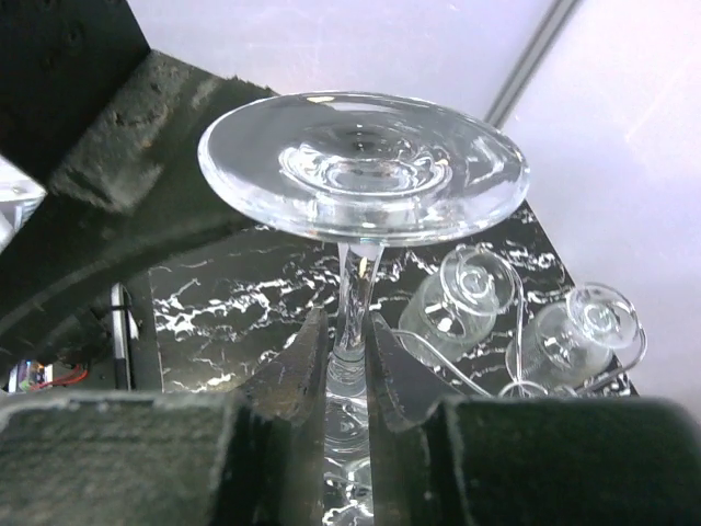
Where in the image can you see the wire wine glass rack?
[447, 364]

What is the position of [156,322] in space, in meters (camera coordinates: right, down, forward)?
(-0.277, 0.077, 0.594)

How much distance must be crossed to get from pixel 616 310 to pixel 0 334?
0.372 meters

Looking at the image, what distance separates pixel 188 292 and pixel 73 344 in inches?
7.13

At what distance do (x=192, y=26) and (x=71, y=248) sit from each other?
0.558 meters

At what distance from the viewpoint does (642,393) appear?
693mm

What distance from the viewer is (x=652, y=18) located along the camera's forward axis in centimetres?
57.7

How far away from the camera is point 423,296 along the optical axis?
0.357m

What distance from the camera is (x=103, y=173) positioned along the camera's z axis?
0.370 feet

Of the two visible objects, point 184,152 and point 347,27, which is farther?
point 347,27

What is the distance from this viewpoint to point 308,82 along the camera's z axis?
680 millimetres

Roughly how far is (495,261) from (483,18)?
52.6 cm

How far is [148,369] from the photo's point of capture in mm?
567

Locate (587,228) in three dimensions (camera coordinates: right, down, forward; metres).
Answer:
(0.404, -0.068, 0.739)

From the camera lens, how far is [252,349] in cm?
60.4

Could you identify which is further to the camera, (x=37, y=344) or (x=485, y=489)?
(x=37, y=344)

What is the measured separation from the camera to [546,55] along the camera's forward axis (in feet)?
2.456

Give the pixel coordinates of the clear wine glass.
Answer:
(362, 163)

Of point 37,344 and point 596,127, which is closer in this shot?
point 37,344
